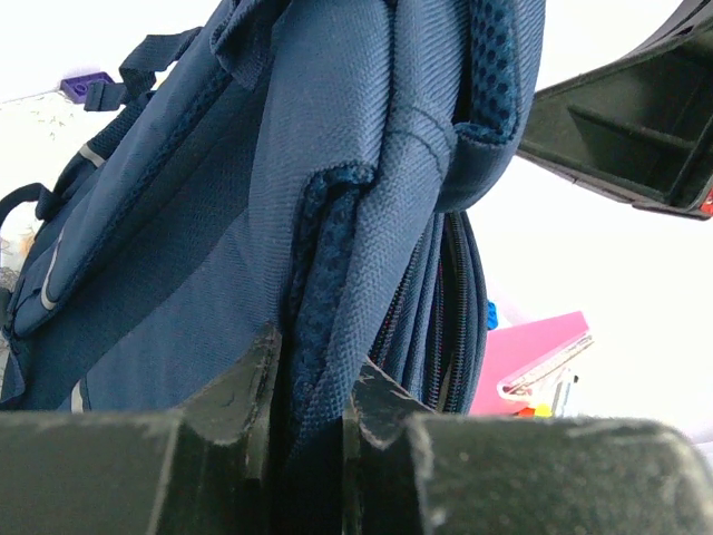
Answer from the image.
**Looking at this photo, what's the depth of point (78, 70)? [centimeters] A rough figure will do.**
56 centimeters.

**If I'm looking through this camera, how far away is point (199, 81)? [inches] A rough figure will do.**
7 inches.

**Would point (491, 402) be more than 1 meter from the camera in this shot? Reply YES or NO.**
NO.

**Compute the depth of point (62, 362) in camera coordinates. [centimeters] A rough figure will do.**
28 centimeters.

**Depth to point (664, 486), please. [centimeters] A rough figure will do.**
3 centimeters.

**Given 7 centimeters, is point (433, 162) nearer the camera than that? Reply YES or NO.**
NO.

